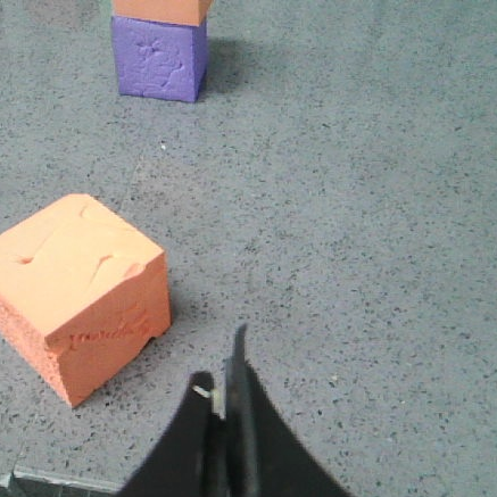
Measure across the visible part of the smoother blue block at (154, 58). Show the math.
True size ≈ 6.8 cm
Edges: (115, 57), (205, 61)
Size in the image = √((205 - 115)² + (61 - 57)²) = 90 px
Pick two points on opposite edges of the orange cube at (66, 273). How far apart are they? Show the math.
True size ≈ 8.2 cm
Edges: (22, 221), (136, 354)
Size in the image = √((136 - 22)² + (354 - 221)²) = 175 px
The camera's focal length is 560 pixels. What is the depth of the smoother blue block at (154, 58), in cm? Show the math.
Depth = focal length × true size / size in the image = 560 × 6.8 / 90 = 42.3 cm
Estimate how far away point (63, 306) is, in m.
0.224
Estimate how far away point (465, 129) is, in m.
0.406
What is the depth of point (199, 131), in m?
0.401
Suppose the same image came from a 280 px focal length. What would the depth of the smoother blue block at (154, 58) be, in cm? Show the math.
Depth = focal length × true size / size in the image = 280 × 6.8 / 90 = 21.2 cm
